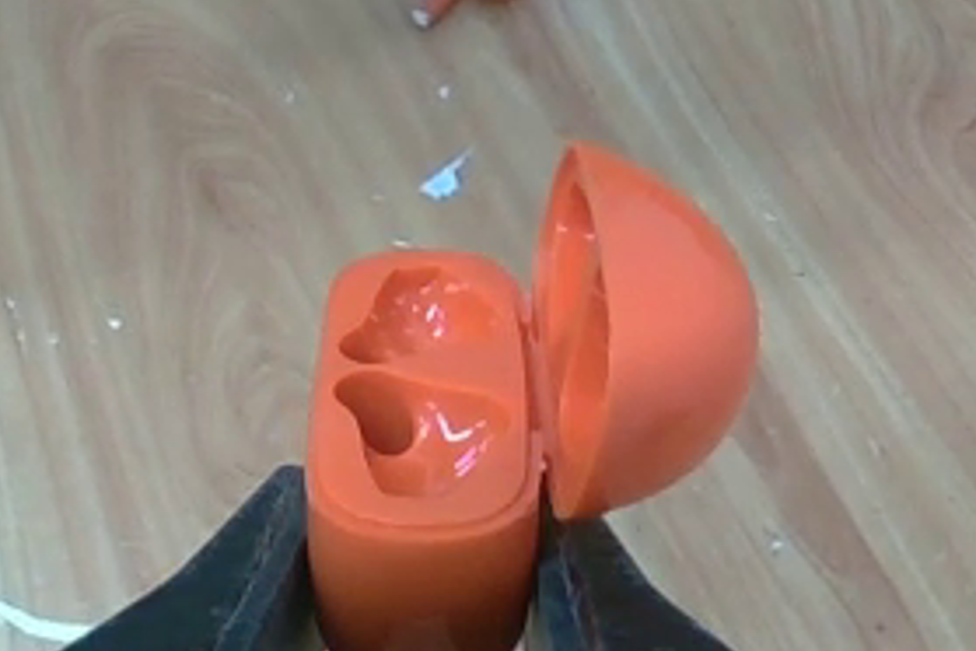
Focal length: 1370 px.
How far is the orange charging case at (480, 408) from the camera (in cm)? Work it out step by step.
Physical size: about 4.5 cm
Opposite edges: (316, 575), (684, 201)
Size in pixels = sqrt((684 - 316)^2 + (575 - 201)^2) = 525 px
Depth = focal length * physical size / size in pixels = 1370 * 4.5 / 525 = 11.7 cm
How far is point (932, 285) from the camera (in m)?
0.321
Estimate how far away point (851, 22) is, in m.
0.362
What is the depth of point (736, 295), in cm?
11.5
